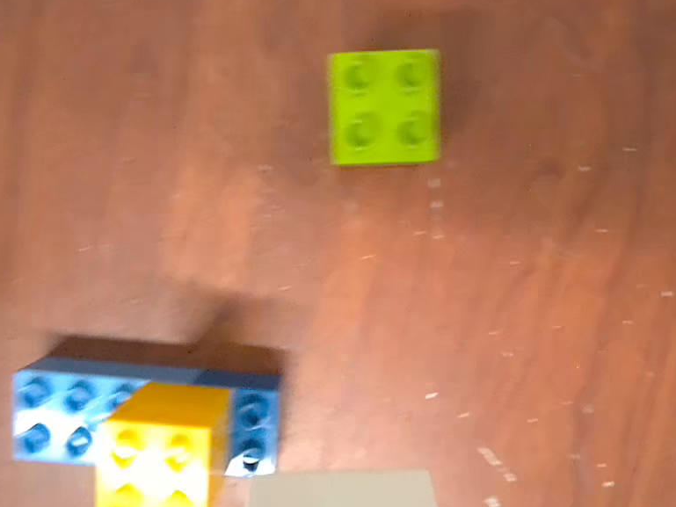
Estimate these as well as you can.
Find the distance between the spot at pixel <468, 394> and the camera. Give it in centimetres.
Answer: 22.6 cm
the depth at the spot at pixel <124, 355>? Give it in centimetres.
Answer: 23.2 cm
depth of the spot at pixel <65, 101>
Give it in centimetres.
Answer: 22.6 cm
